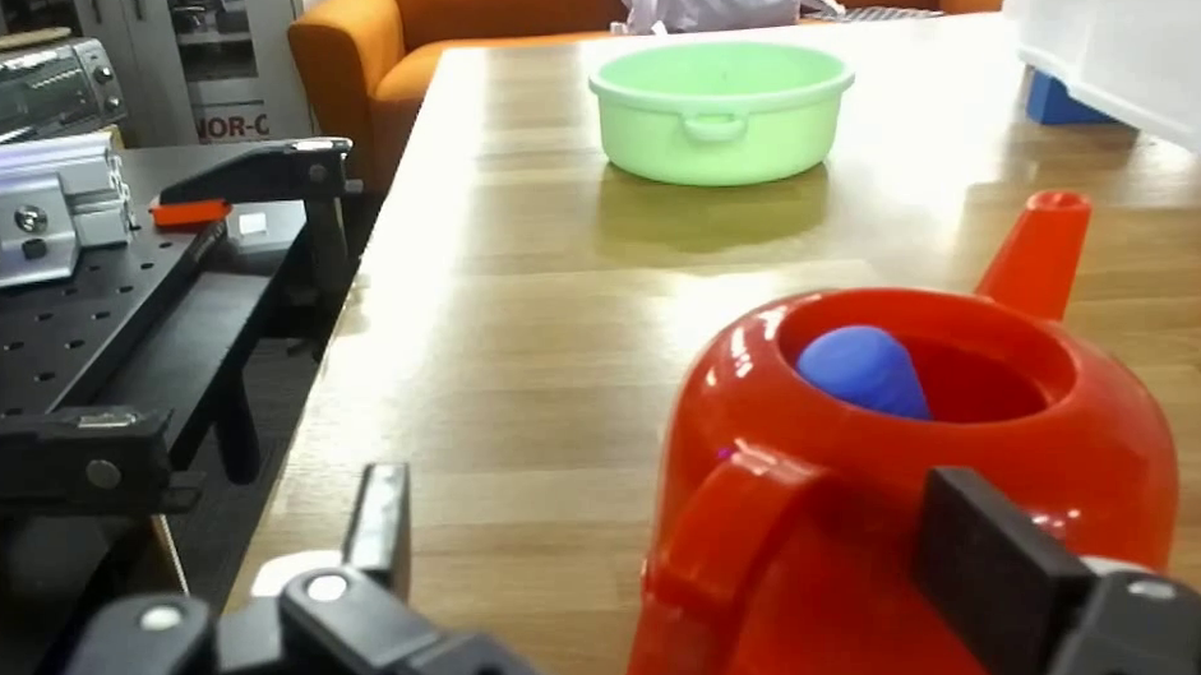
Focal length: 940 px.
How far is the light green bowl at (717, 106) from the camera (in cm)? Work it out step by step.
Physical size ≈ 13.3 cm
Edge pixels: (600, 113), (837, 113)
Size in pixels = 837 - 600 = 237 px
Distance from the camera = focal length × physical size / size in pixels = 940 × 13.3 / 237 = 52.8 cm
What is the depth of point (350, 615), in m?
0.109
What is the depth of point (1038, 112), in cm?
60.6
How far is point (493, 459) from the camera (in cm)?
31.6
